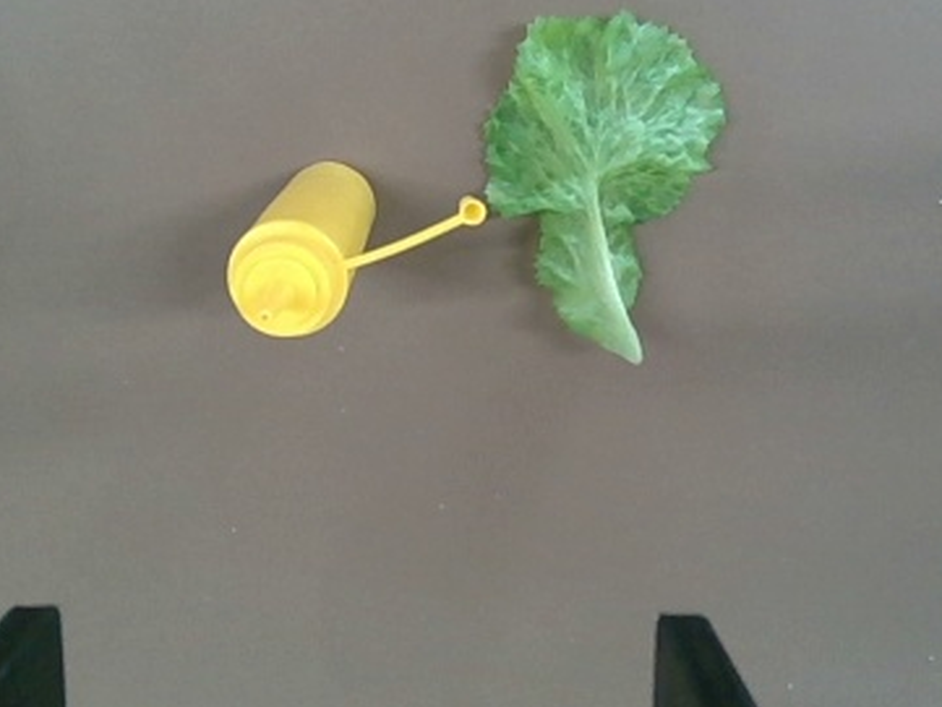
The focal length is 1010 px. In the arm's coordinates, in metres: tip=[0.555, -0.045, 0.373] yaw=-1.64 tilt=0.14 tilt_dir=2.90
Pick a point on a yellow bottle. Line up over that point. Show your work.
Yellow bottle: at (290, 267)
Going straight down, the gripper lands at: (417, 246)
Error right in the image ≈ -0.046 m
Error up in the image ≈ 0.006 m (measured parallel to the ground, though from here the point appears below the landing spot)
Image right, in the arm's axes = (cos(yaw), sin(yaw)) = (cos(-1.64), sin(-1.64)) = (-0.069, -0.998)
Image up, in the arm's axes = (-sin(yaw), cos(yaw)) = (0.998, -0.069)
Move = error right × image right + error up × image up = -0.046 × (-0.069, -0.998) + 0.006 × (0.998, -0.069) = (0.009, 0.045) m
Target = tip + move = (0.555, -0.045) + (0.009, 0.045) = (0.564, 0.000) m
Distance to move = √(0.009² + 0.045²) = 0.046 m
Already lined up (within 0.02 m)? 0.046 ≥ 0.02, so no
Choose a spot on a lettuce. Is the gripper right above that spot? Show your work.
Lettuce: at (604, 121)
Going straight down, the gripper lands at: (417, 246)
Error right in the image ≈ 0.090 m
Error up in the image ≈ 0.045 m
Image right, in the arm's axes = (cos(yaw), sin(yaw)) = (cos(-1.64), sin(-1.64)) = (-0.069, -0.998)
Image up, in the arm's axes = (-sin(yaw), cos(yaw)) = (0.998, -0.069)
Move = error right × image right + error up × image up = 0.090 × (-0.069, -0.998) + 0.045 × (0.998, -0.069) = (0.039, -0.093) m
Target = tip + move = (0.555, -0.045) + (0.039, -0.093) = (0.594, -0.138) m
Distance to move = √(0.039² + (-0.093)²) = 0.101 m
Lined up (within 0.02 m)? 0.101 ≥ 0.02, so no
